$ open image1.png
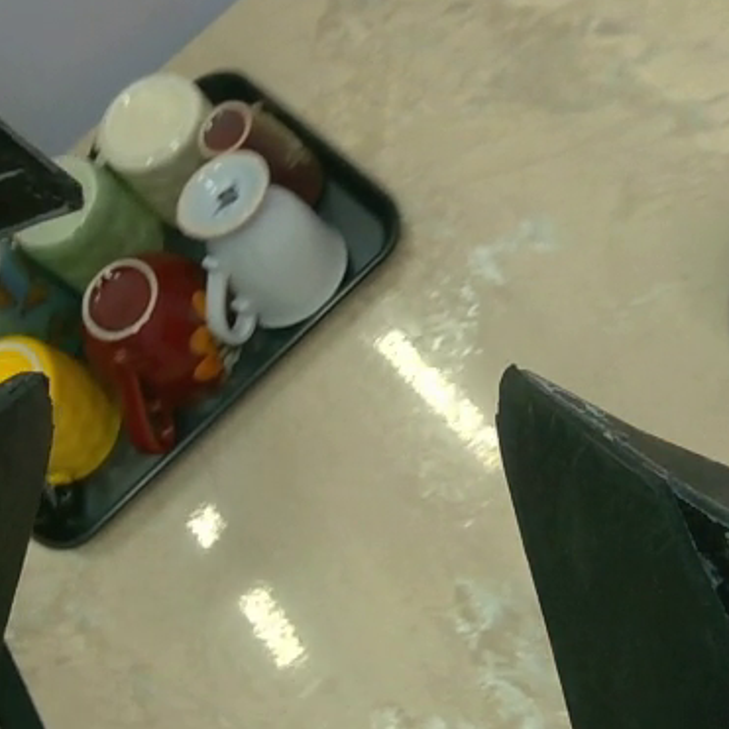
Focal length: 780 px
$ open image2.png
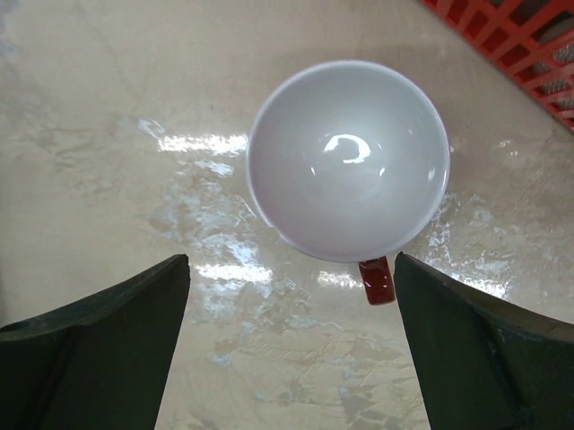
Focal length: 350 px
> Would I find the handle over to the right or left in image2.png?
Right.
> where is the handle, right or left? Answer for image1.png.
Left.
